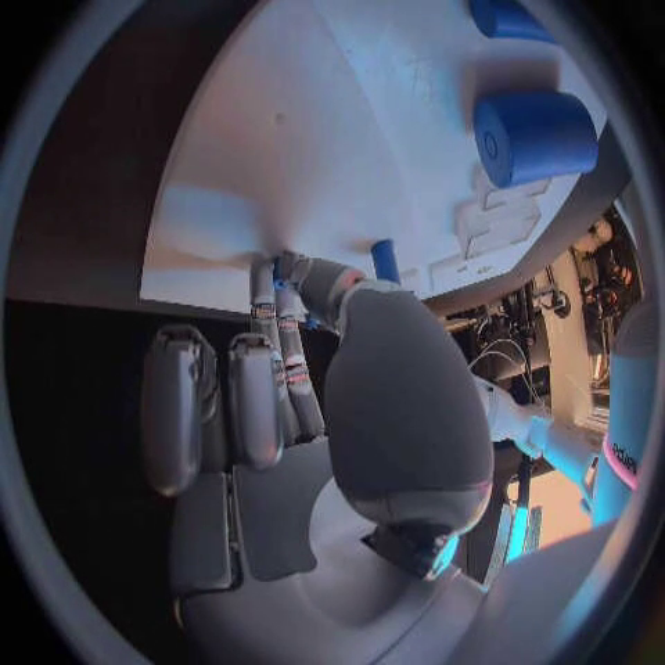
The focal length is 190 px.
1. Determine whether the standing blue peg near 385,259 is positioned farther from the camera than the spot at pixel 232,180.
Yep
2. Order the spot at pixel 279,248 and the spot at pixel 402,173 by distance to the camera: which is closest?
The spot at pixel 402,173
3. What distance is the spot at pixel 275,223 from the camera at?
10.2 centimeters
4. So how far away from us is the spot at pixel 256,151 in this picture?
6.0 centimeters
5. Could you estimate how far the spot at pixel 402,218 is from the camera?
11.6 centimeters
6. What depth would a depth sensor at the camera report for the spot at pixel 226,272?
13.7 centimeters
